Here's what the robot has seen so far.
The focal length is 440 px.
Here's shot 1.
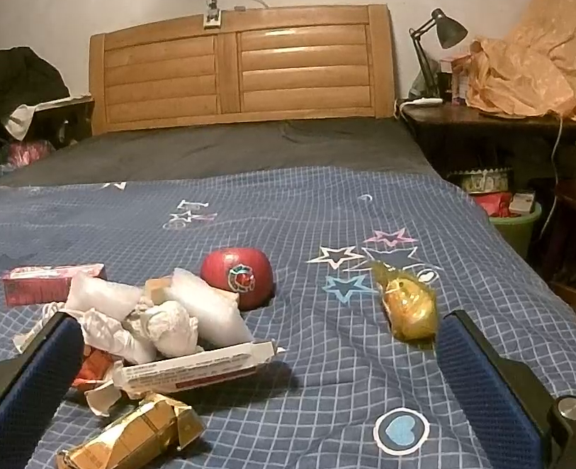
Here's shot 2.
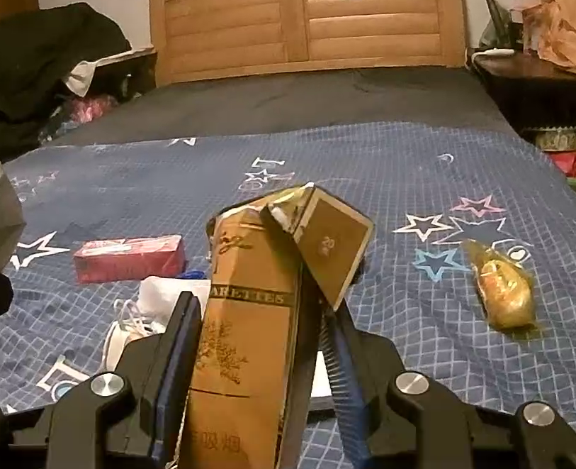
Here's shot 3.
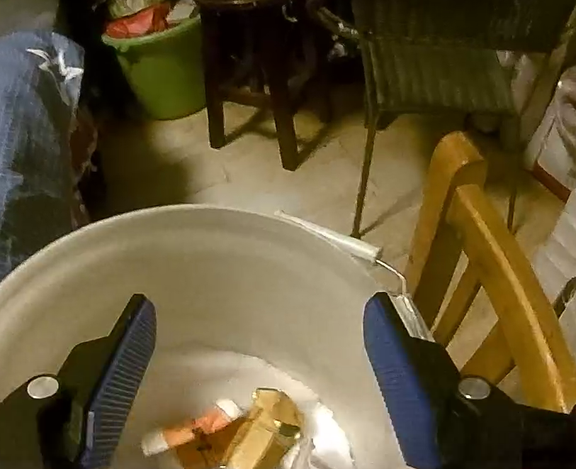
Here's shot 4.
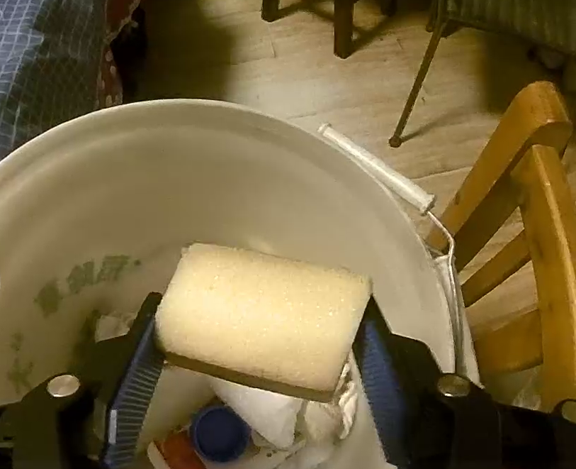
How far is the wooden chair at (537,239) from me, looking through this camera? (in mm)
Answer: The wooden chair at (537,239) lies at roughly 209 mm from the camera.
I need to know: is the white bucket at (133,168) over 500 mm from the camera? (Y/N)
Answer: N
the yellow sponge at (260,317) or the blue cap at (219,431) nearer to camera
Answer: In the comparison between the yellow sponge at (260,317) and the blue cap at (219,431), the closer to the camera is the yellow sponge.
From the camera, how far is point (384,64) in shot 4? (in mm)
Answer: The distance from the camera to point (384,64) in shot 4 comes out to 948 mm.
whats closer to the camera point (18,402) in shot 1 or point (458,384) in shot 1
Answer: Of the two, point (18,402) in shot 1 and point (458,384) in shot 1, the one nearest the camera is point (18,402) in shot 1.
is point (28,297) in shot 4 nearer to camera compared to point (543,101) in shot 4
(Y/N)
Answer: N
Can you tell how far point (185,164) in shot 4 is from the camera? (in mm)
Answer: Relative to the camera, point (185,164) in shot 4 sits at a depth of 234 mm.
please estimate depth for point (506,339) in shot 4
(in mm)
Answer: The scene depth at point (506,339) in shot 4 is 242 mm.
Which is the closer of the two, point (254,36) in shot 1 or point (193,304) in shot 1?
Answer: In the comparison between point (254,36) in shot 1 and point (193,304) in shot 1, the closer to the camera is point (193,304) in shot 1.
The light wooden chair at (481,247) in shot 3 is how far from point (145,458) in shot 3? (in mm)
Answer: distance from point (145,458) in shot 3 to the light wooden chair at (481,247) in shot 3 is roughly 299 mm
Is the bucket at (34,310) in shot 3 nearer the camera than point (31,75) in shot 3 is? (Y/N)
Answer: Y
